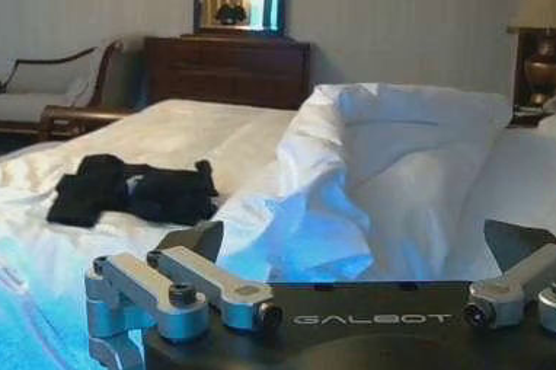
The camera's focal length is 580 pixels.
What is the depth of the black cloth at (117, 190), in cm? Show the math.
Physical span ≈ 29.0 cm
Opposite edges: (57, 190), (214, 190)
Apparent span = 214 - 57 = 157 px
Depth = focal length * physical span / apparent span = 580 * 29.0 / 157 = 107.1 cm
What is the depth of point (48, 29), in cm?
439.1
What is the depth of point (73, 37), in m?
4.391
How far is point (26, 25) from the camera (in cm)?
439.5
